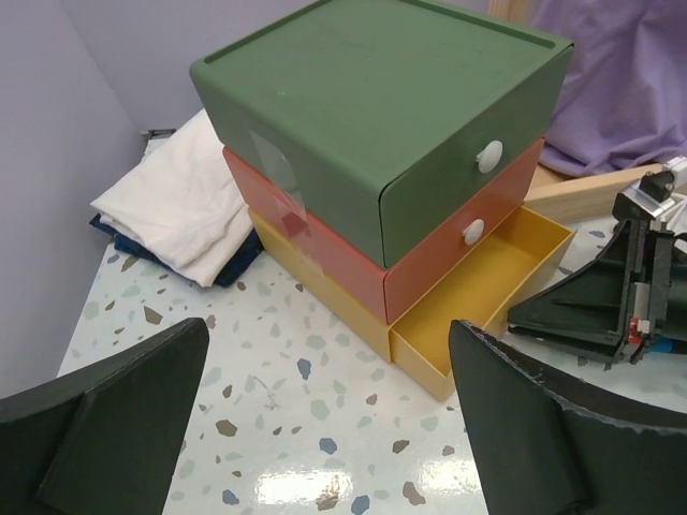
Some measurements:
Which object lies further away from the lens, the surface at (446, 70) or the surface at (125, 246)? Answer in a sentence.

For the surface at (446, 70) versus the surface at (125, 246), the deeper object is the surface at (125, 246).

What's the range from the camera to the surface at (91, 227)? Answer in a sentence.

Seen from the camera, the surface at (91, 227) lies at a depth of 536 millimetres.

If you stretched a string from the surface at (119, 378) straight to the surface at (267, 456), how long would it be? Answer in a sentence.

As the crow flies, the surface at (119, 378) to the surface at (267, 456) is 290 millimetres.

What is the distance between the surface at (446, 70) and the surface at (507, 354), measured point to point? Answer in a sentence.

In the real scene, the surface at (446, 70) and the surface at (507, 354) are separated by 219 millimetres, point to point.

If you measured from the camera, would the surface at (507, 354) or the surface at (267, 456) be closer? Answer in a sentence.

Weighing the surface at (507, 354) against the surface at (267, 456) for camera distance, the nearer is the surface at (507, 354).

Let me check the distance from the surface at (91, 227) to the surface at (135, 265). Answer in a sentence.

The Euclidean distance from the surface at (91, 227) to the surface at (135, 265) measures 104 millimetres.

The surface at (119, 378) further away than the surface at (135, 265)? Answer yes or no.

No.

